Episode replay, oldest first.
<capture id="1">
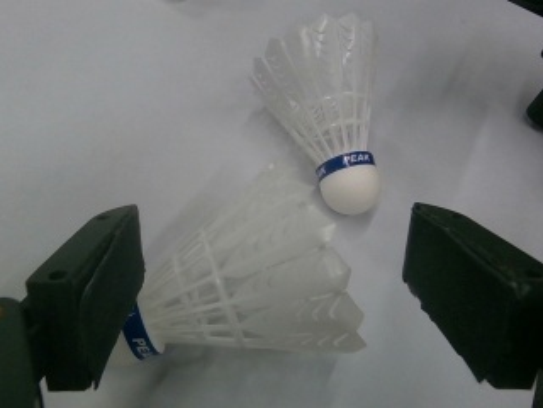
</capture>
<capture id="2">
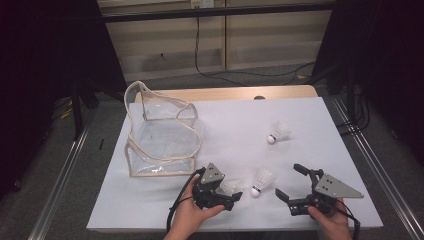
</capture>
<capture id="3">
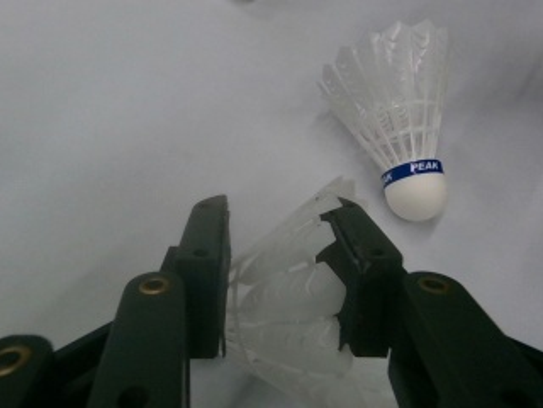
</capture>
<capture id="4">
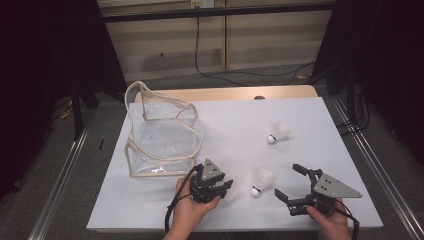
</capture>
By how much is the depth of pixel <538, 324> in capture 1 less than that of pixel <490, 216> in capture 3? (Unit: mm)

120 millimeters

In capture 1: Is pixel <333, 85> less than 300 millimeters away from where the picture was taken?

yes

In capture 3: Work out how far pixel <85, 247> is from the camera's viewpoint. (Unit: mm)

147 millimeters

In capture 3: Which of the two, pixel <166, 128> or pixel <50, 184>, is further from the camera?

pixel <166, 128>

